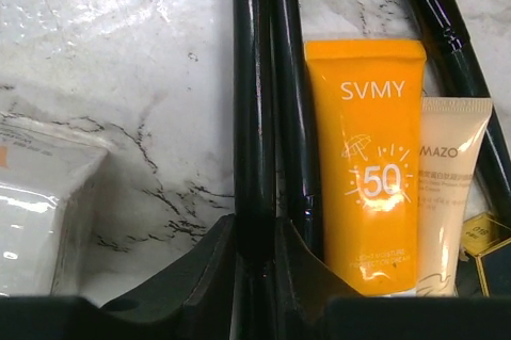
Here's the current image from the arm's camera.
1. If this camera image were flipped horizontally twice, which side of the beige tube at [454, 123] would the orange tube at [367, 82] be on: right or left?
left
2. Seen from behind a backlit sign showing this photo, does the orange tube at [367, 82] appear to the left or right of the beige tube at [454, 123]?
right
